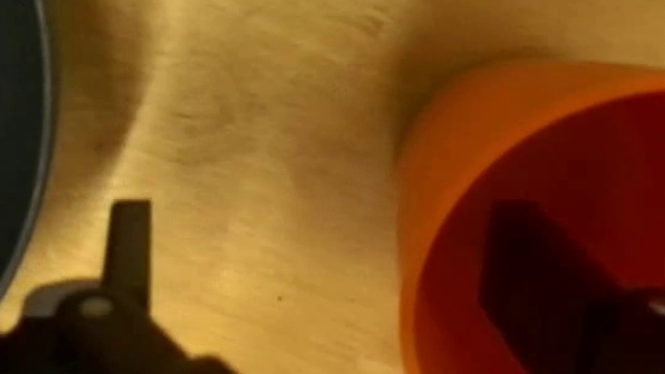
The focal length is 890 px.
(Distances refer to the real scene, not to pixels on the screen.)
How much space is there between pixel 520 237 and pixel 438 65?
0.08m

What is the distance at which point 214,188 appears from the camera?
0.753 feet

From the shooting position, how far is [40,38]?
15.2 centimetres

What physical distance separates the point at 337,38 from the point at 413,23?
18 millimetres

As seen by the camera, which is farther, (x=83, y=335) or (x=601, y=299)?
(x=601, y=299)

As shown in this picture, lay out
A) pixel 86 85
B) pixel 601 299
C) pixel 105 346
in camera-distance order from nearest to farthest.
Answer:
pixel 105 346
pixel 601 299
pixel 86 85

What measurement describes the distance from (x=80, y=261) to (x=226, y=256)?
1.56 inches

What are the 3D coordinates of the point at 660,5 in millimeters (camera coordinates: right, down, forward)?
(75, -43, 224)

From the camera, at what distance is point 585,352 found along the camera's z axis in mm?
139

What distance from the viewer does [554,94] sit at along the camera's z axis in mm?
153

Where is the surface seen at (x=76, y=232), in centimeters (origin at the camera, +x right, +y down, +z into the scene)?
(-6.8, 1.2, 23.0)

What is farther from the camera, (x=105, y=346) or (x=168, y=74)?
(x=168, y=74)

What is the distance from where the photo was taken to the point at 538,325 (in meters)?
0.15

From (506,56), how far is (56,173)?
117mm

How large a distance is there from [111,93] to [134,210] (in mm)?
77

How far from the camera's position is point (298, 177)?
23.0 centimetres

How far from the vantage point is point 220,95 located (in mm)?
223

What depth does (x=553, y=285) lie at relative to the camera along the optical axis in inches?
5.78

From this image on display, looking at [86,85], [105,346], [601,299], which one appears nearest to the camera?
[105,346]

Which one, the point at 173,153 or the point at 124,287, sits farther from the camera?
the point at 173,153

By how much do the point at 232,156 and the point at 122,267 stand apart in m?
0.10

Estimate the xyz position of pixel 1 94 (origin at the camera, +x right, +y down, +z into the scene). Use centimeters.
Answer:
(-7.8, -2.2, 19.9)

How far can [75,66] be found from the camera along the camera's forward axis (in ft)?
0.72
